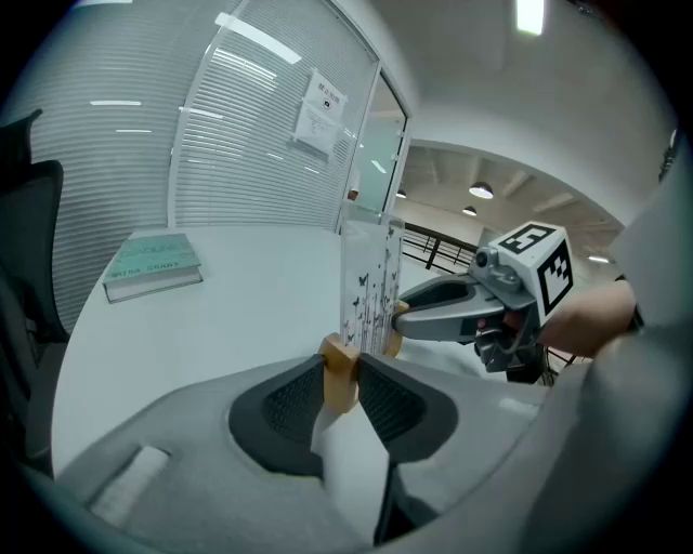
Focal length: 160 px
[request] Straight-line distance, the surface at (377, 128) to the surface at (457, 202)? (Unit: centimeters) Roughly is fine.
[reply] About 415 cm
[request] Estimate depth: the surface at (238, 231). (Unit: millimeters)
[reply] About 598 mm
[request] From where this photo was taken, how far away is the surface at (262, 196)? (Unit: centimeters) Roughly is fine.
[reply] About 74 cm
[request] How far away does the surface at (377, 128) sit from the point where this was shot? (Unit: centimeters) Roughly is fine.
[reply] About 129 cm
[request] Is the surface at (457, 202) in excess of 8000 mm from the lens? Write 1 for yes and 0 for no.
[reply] 0
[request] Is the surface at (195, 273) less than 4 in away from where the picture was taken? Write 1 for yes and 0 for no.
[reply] 0
